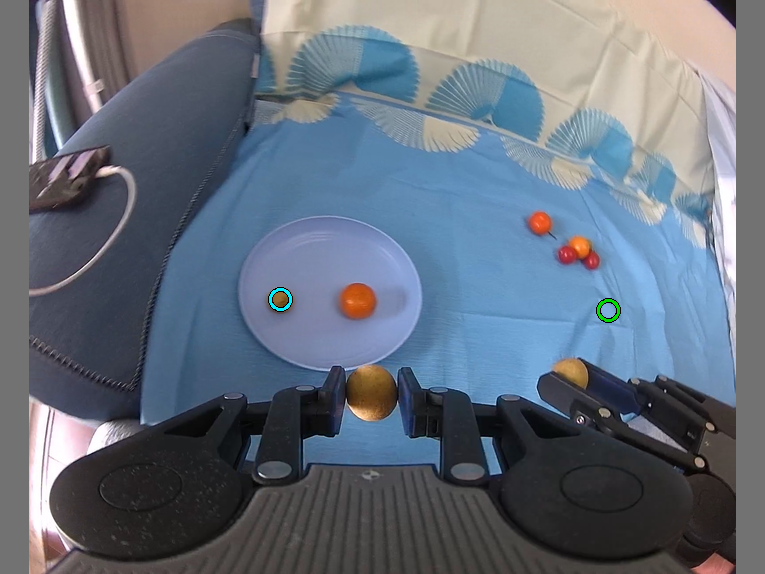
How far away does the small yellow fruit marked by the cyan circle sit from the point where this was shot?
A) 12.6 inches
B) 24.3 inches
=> A
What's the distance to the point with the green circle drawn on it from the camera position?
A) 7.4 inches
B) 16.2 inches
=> B
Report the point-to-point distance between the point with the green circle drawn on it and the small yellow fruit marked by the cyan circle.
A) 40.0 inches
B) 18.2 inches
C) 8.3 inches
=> B
